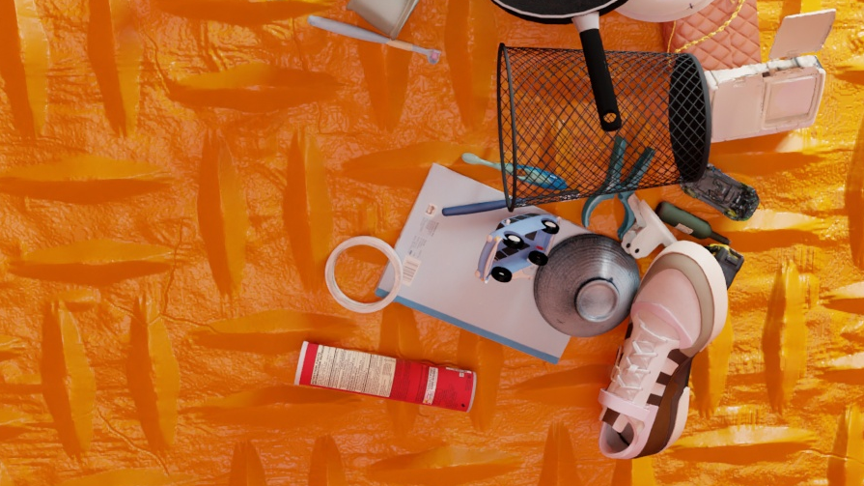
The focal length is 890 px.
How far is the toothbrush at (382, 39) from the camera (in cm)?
101.4
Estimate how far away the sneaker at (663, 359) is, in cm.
105.7
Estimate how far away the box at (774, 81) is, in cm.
101.2
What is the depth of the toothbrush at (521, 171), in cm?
106.8
